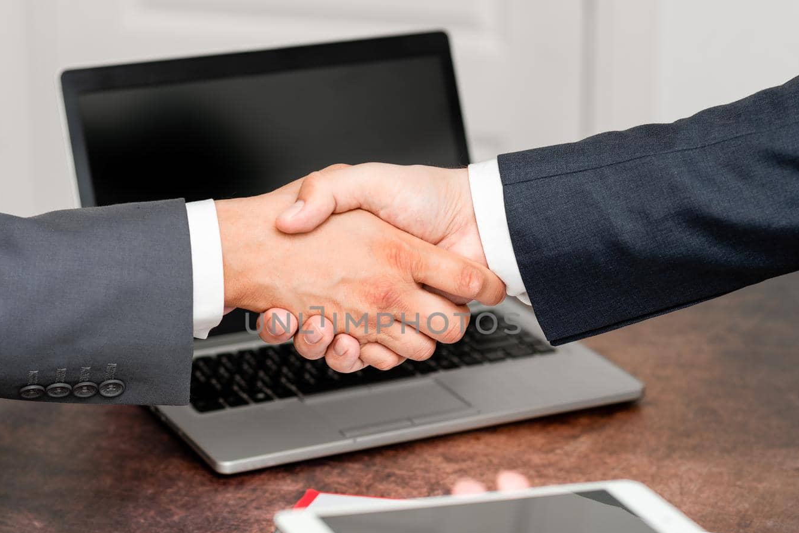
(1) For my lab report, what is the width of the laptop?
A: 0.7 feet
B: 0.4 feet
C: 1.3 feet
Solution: C: 1.3 feet
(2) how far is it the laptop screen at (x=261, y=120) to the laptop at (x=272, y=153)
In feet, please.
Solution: 0.1 feet
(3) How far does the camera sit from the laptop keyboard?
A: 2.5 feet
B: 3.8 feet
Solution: B: 3.8 feet
